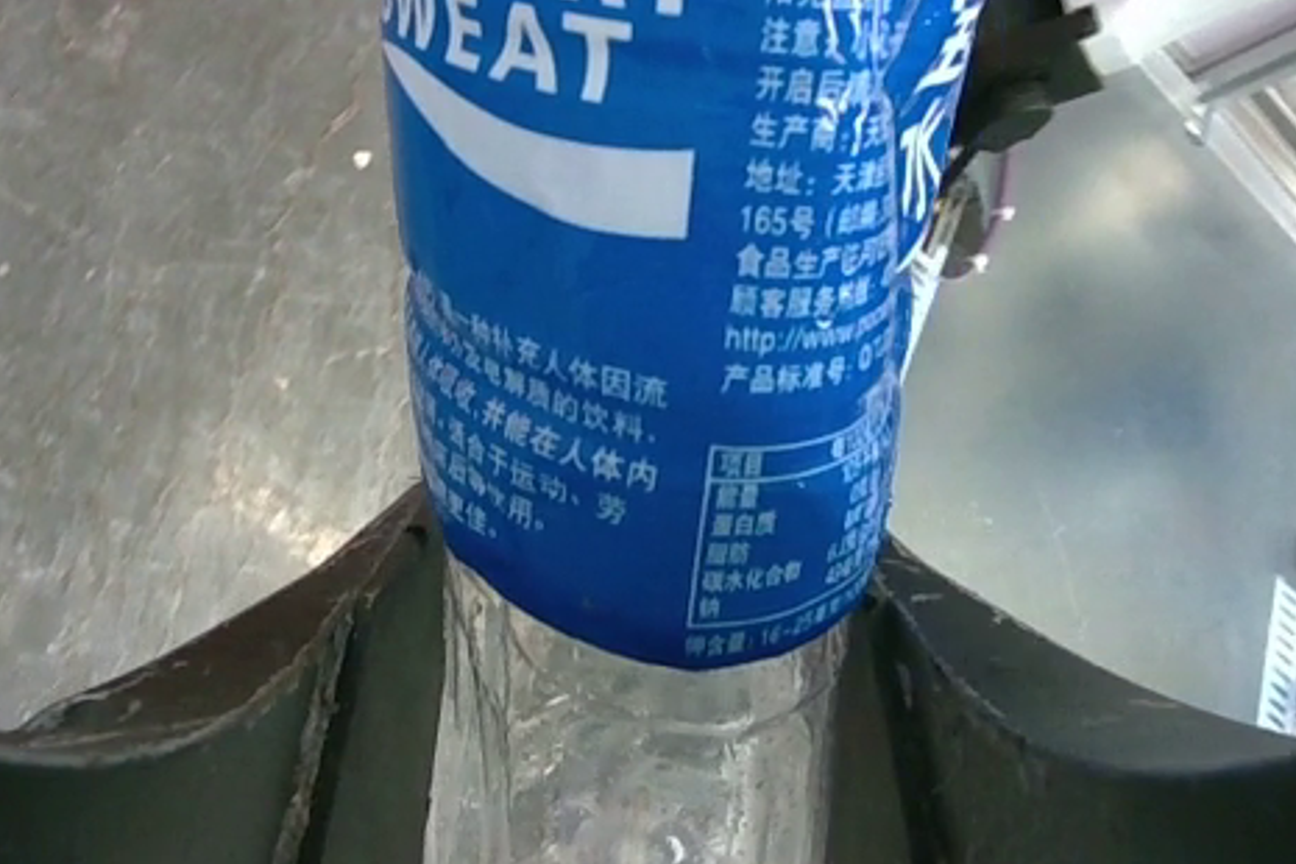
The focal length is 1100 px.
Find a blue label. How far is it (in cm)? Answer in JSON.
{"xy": [642, 26], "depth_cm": 7.2}
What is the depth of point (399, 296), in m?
0.431
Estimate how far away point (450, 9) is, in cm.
7.7
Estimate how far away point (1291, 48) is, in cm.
78.0
